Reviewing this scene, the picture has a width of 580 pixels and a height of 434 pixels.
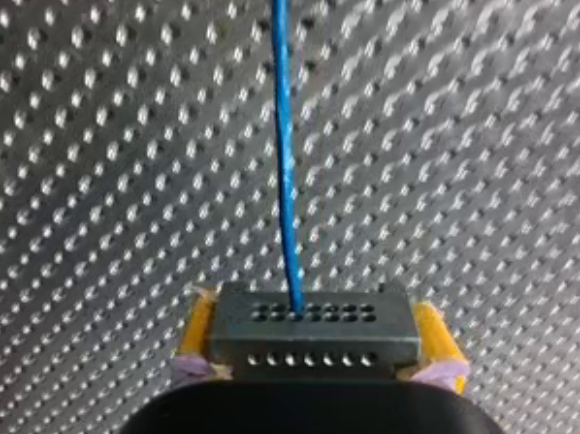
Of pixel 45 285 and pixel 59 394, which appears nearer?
pixel 45 285

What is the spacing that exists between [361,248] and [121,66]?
0.162m

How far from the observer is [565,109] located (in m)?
0.284

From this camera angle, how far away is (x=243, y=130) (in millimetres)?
294

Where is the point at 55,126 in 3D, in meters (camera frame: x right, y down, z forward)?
(-0.116, -0.045, 0.295)

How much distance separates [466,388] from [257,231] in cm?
20.6

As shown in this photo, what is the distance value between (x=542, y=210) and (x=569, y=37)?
0.097 metres

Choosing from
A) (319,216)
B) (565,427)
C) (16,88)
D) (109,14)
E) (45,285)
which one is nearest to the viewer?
(109,14)

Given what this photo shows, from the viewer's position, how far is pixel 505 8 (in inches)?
10.08

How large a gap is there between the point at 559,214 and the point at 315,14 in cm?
17.6

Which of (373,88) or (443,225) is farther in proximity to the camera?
(443,225)

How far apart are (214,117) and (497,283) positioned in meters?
0.199

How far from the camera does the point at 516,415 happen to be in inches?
17.22

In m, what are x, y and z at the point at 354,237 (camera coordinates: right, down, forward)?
(0.037, 0.012, 0.335)

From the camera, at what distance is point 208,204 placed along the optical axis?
0.322 metres

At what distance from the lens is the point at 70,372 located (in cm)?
41.0

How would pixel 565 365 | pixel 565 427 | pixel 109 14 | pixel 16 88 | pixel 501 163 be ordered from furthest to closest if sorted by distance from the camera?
1. pixel 565 427
2. pixel 565 365
3. pixel 501 163
4. pixel 16 88
5. pixel 109 14

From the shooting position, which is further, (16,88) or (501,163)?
(501,163)

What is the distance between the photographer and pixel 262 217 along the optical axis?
327mm

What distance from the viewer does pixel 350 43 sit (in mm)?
266

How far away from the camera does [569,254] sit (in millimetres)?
340

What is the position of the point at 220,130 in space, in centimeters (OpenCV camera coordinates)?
(-3.5, -4.3, 29.4)

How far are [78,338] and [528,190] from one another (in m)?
0.294
